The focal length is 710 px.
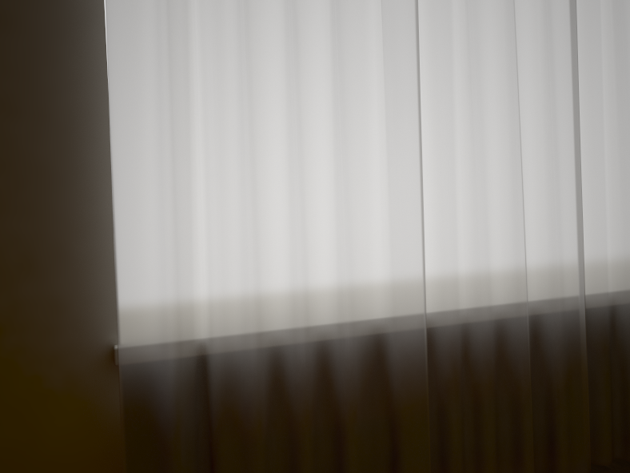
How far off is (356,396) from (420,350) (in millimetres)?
183

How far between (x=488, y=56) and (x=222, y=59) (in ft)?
2.20

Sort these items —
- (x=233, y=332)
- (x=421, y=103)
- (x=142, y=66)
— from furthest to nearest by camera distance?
(x=421, y=103), (x=233, y=332), (x=142, y=66)

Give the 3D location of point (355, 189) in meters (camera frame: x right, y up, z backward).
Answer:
(0.09, 0.11, -1.63)

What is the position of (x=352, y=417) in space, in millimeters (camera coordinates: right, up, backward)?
(84, -406, -1635)

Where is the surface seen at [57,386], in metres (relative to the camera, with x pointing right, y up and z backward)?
(-0.55, -0.32, -1.54)

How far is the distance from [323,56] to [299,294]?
0.54 meters

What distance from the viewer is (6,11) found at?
145 centimetres

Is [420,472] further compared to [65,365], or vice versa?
[420,472]

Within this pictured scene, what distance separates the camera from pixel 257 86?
1543 mm

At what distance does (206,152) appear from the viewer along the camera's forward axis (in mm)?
1527

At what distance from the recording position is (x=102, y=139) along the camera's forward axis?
5.02 feet

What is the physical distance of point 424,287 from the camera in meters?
1.69

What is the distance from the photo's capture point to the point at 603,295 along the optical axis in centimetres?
187

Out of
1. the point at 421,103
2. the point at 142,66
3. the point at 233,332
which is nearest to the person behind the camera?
the point at 142,66

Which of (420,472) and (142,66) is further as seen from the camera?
(420,472)

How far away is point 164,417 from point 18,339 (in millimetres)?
349

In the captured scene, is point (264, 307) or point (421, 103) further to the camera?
point (421, 103)

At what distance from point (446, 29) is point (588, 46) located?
1.38 ft

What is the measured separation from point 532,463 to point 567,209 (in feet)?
2.08

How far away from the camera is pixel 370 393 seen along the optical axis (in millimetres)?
1698

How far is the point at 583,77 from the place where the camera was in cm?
182

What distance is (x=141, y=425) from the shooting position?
153 cm
